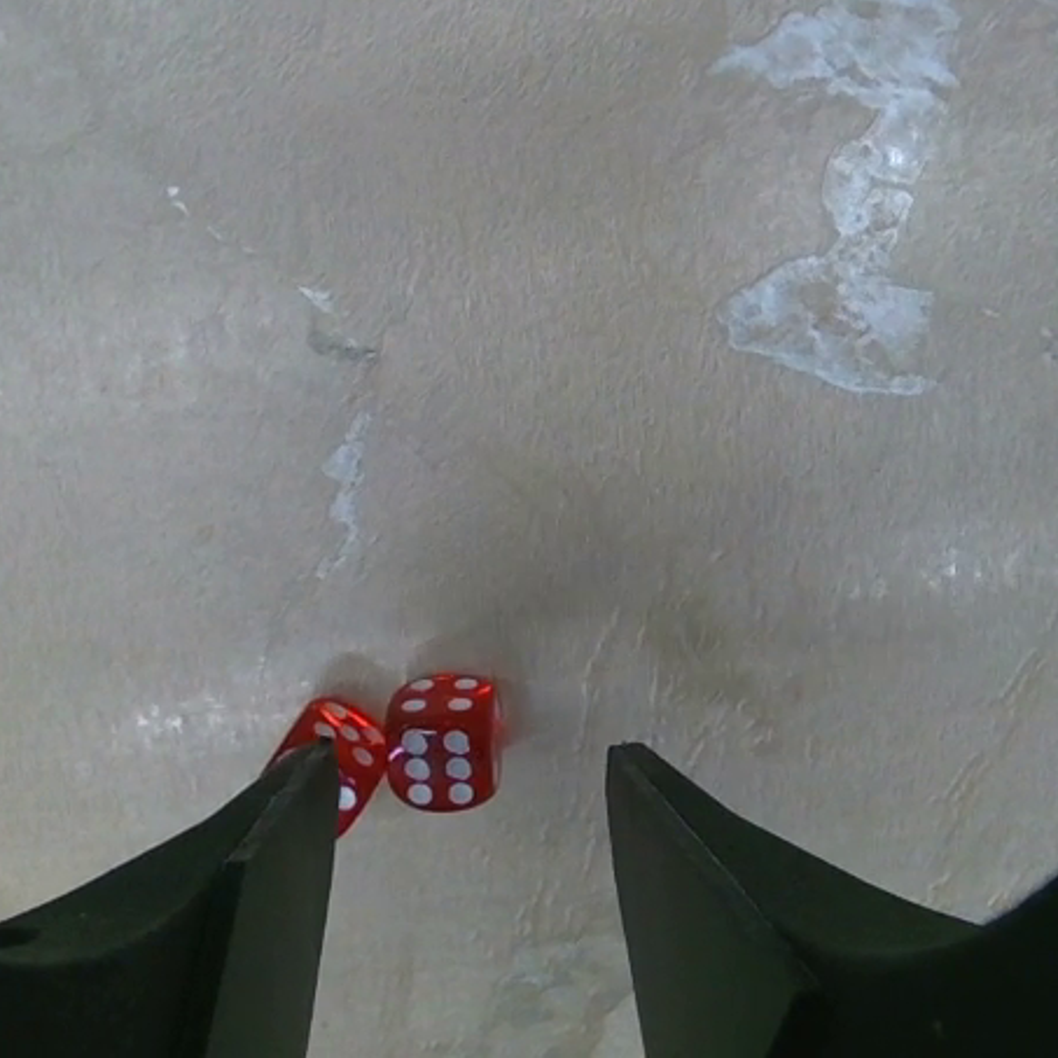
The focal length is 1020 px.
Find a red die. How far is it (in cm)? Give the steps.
Location: (444, 708)
Endpoints: (443, 673), (443, 811)
Apparent span = 811 − 673 = 138 px
Real span ≈ 2.3 cm
Depth = focal length × real span ÷ apparent span = 1020 × 2.3 ÷ 138 = 17.0 cm
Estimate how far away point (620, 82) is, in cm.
14.9
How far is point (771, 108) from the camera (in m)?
0.15
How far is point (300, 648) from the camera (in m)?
0.18
